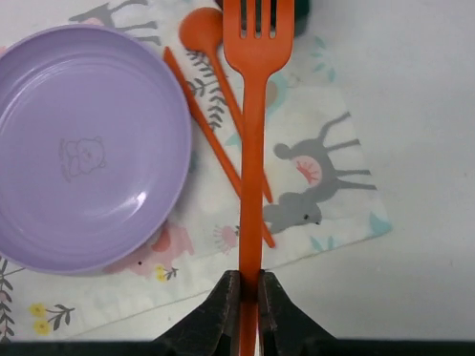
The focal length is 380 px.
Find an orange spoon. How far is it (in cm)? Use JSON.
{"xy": [202, 26], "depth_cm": 30.3}
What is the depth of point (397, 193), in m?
0.287
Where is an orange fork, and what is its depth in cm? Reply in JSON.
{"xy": [255, 56], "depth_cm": 12.2}
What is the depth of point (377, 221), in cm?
28.5
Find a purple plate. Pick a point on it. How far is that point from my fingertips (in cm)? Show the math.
Where the fingertips would meet: at (249, 280), depth ≈ 14.9 cm
Purple plate: at (73, 142), depth ≈ 31.2 cm
Ahead = object depth - fingertip depth = 31.2 - 14.9 = 16.3 cm
Right of the fingertips ≈ -14.7 cm
Down from the fingertips ≈ -9.2 cm
Total distance = √(ahead² + right² + down²) = √(16.3² + (-14.7)² + (-9.2)²) = 23.8 cm
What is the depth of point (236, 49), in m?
0.122
